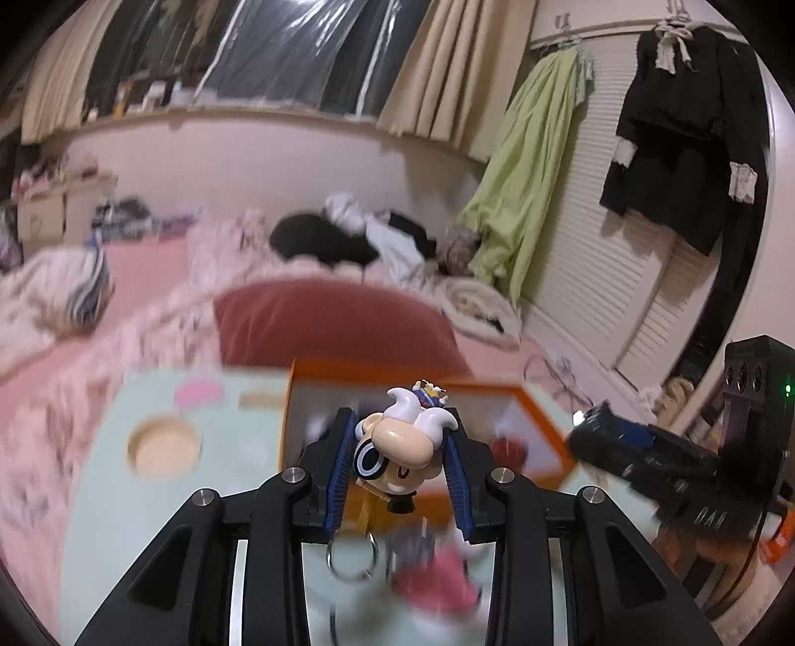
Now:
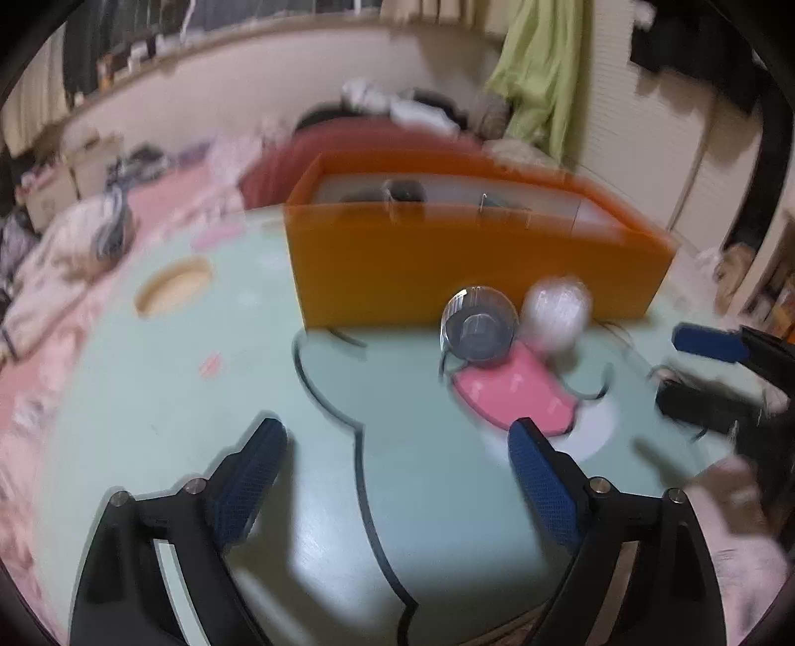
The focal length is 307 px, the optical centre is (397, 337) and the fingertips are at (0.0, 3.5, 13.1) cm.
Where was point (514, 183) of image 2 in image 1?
[458, 392]
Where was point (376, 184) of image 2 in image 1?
[343, 399]
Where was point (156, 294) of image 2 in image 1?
[144, 440]
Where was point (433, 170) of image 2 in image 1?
[393, 383]
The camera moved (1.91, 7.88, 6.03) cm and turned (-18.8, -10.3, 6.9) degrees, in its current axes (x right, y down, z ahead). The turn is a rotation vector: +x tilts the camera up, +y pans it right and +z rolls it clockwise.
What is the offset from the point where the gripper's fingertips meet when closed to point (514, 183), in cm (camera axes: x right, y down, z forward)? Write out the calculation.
Same point in image 1: (458, 392)
Lens distortion: too large to triangulate
Depth by eye ≈ 21.5 cm
Right of the camera ≈ 9.6 cm
Down from the camera ≈ -12.6 cm
Offset = (right, down, depth) - fingertips = (9.6, -12.6, 21.5) - (0.0, 3.5, 13.1) = (9.6, -16.1, 8.4) cm
Between the fingers? no
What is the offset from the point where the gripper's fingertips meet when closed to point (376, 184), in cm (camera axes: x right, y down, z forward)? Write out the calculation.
Same point in image 1: (343, 399)
Lens distortion: too large to triangulate
Depth by eye ≈ 20.8 cm
Right of the camera ≈ -1.6 cm
Down from the camera ≈ -11.4 cm
Offset = (right, down, depth) - fingertips = (-1.6, -11.4, 20.8) - (0.0, 3.5, 13.1) = (-1.6, -14.9, 7.7) cm
Between the fingers? no
